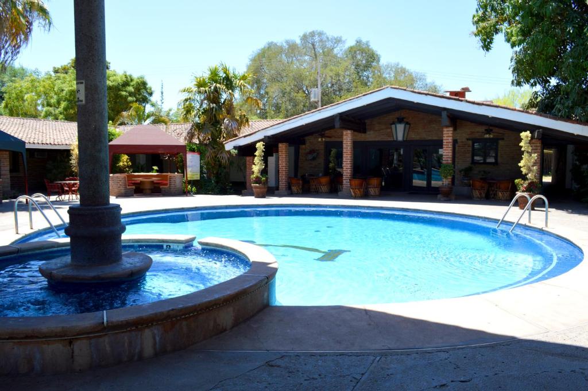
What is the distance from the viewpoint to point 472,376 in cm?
276

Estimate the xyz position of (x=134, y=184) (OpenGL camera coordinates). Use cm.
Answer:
(-675, 46, -1884)

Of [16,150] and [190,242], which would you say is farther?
[16,150]

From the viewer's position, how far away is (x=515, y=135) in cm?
1617

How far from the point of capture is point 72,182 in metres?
16.4

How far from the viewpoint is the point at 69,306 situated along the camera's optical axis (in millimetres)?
4230

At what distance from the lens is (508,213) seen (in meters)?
11.5

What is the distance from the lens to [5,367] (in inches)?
111

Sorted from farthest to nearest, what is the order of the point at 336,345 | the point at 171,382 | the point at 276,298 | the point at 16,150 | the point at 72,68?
the point at 72,68 → the point at 16,150 → the point at 276,298 → the point at 336,345 → the point at 171,382

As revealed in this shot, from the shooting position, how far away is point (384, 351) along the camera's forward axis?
3.18 meters

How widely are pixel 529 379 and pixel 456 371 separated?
1.37 ft

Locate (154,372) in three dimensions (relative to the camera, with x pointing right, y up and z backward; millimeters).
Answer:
(-897, -1143, -2867)

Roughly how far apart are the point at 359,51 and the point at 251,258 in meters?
44.6

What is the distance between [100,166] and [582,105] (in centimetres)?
1429

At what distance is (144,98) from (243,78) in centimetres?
1891

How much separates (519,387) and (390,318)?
131 centimetres

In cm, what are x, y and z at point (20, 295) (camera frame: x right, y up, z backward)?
(-283, -104, -459)

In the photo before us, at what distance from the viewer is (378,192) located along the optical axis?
17.0m

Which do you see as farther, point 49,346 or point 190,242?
point 190,242

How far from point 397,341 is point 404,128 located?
14.1 metres

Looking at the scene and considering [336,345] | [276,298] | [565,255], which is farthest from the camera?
[565,255]

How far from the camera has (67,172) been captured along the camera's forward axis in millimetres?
21859

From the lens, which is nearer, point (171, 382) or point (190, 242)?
point (171, 382)
